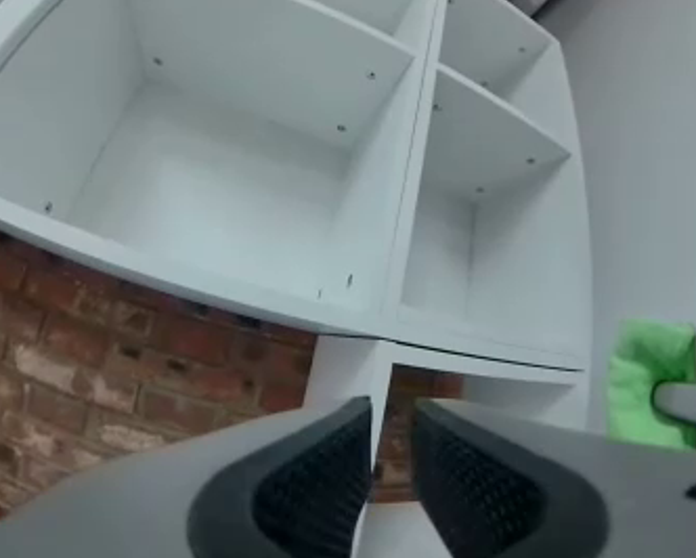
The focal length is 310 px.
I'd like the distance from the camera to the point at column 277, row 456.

7.3 centimetres

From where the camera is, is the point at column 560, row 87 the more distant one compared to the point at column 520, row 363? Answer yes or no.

Yes

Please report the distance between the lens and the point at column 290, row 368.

52.6 centimetres

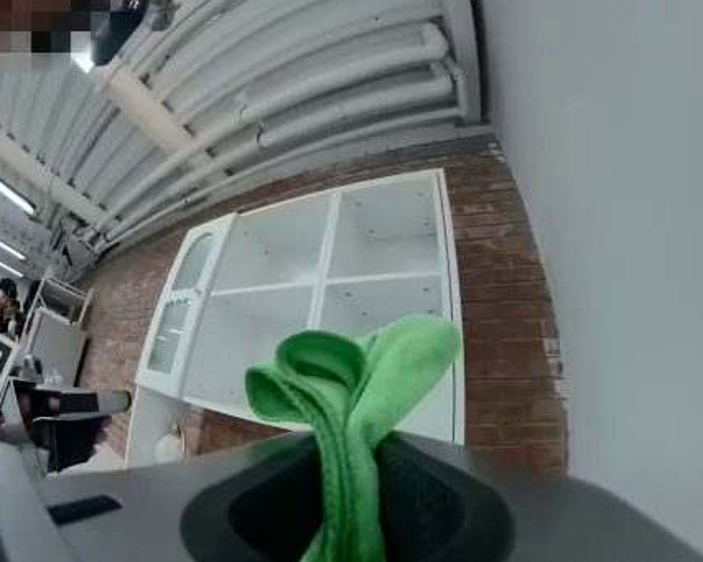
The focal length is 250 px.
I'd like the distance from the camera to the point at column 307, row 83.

98.7 centimetres

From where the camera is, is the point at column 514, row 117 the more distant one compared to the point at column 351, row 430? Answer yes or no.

Yes

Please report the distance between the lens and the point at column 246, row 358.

83.8 centimetres

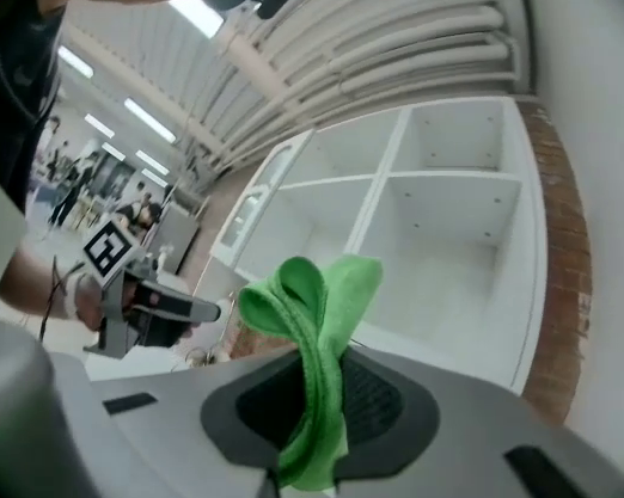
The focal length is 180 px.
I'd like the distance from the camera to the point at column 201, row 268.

188.1 centimetres

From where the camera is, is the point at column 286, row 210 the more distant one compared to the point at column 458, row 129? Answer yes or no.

Yes

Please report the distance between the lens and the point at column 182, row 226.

247.0 centimetres

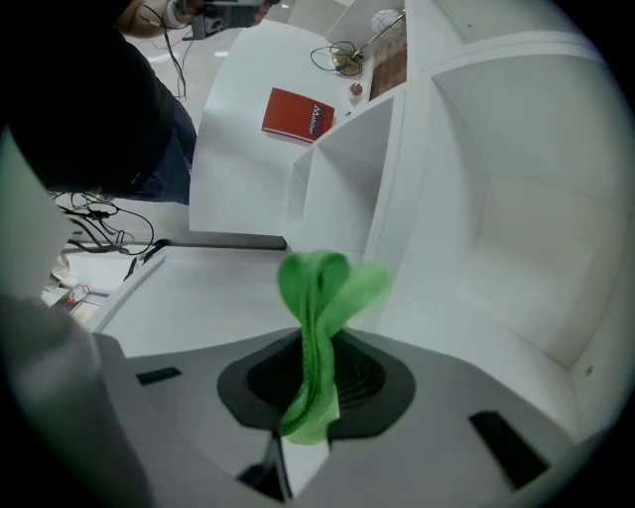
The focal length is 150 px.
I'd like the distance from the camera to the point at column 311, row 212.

38.0 centimetres

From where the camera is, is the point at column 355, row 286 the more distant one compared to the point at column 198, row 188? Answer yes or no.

No

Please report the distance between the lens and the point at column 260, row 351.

6.6 centimetres

